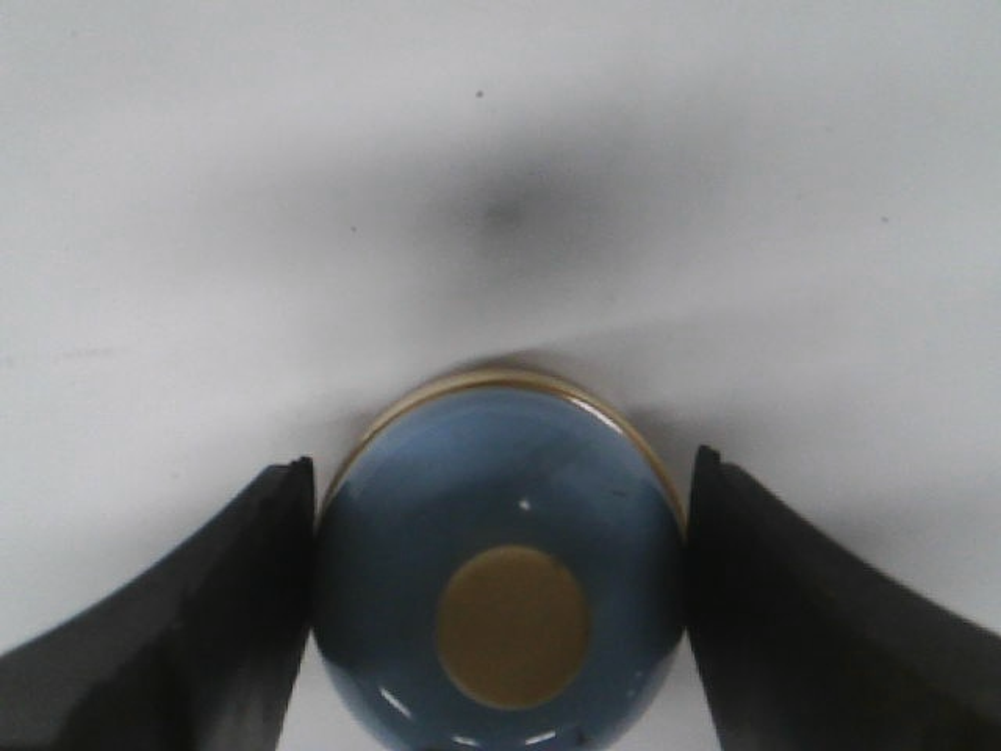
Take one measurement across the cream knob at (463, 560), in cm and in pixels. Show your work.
Physical size: about 5.3 cm
Edge pixels: (316, 560), (682, 560)
Size in the image = 682 - 316 = 366 px
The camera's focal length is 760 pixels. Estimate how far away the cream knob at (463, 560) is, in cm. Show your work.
Depth = focal length * physical size / size in the image = 760 * 5.3 / 366 = 11.0 cm
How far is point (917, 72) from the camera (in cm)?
15.5
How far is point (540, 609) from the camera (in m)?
0.101
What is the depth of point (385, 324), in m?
0.154
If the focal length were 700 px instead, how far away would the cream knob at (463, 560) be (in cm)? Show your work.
Depth = focal length * physical size / size in the image = 700 * 5.3 / 366 = 10.1 cm
